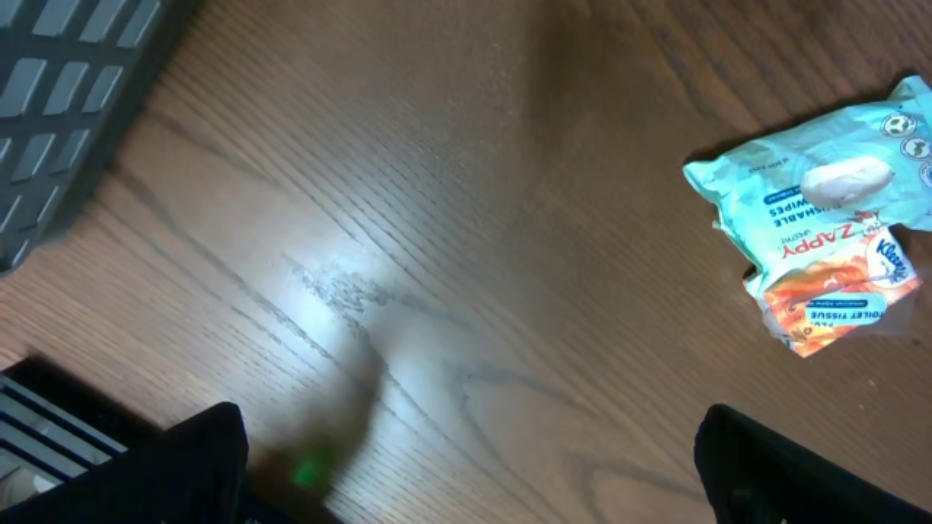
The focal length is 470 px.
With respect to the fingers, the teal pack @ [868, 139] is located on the right.
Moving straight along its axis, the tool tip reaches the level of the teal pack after 0.177 meters.
